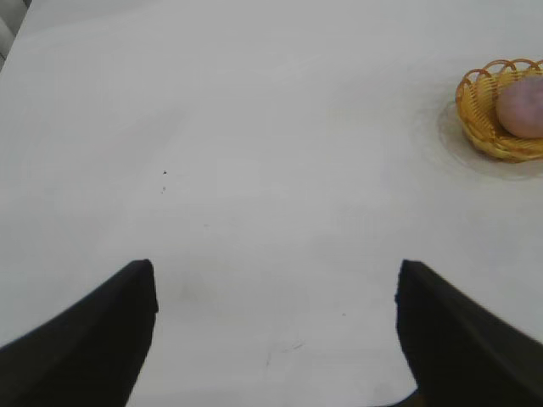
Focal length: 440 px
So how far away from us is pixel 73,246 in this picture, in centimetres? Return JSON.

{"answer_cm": 37.9}

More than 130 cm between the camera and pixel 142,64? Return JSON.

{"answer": false}

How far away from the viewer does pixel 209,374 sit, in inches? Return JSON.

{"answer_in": 12.7}

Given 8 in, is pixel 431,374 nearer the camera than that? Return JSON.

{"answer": true}

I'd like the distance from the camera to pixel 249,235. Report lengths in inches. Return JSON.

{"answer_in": 15.3}

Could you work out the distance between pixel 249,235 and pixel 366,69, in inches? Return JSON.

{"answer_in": 10.1}

